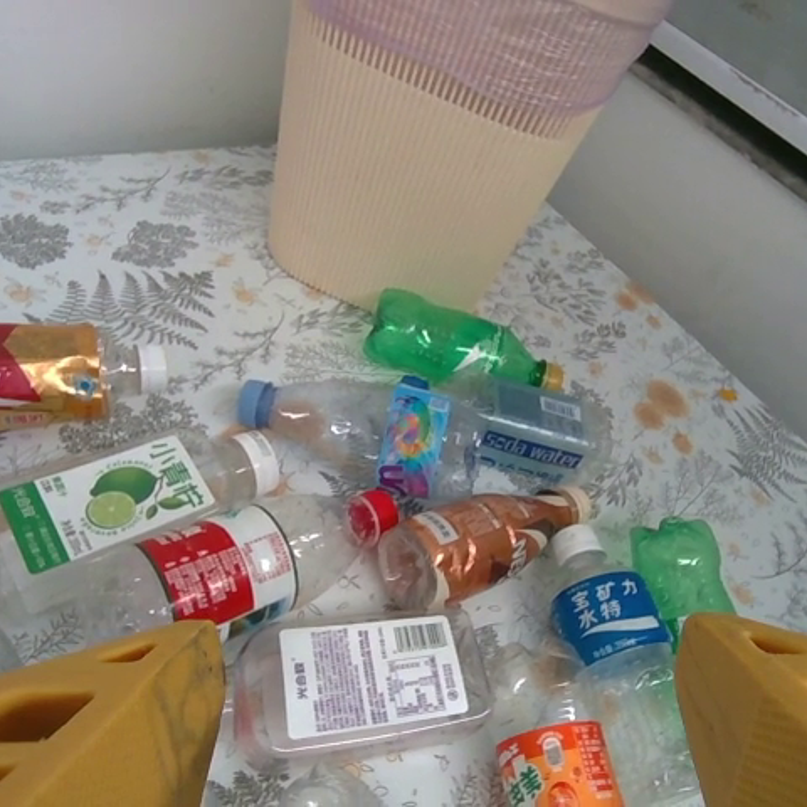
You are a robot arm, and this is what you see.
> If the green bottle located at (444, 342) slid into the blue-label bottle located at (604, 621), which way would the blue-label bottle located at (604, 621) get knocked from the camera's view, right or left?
Right
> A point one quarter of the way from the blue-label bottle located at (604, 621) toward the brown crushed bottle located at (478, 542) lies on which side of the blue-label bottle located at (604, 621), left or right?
Left
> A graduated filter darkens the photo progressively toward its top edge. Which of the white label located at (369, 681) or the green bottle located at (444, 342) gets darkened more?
The green bottle
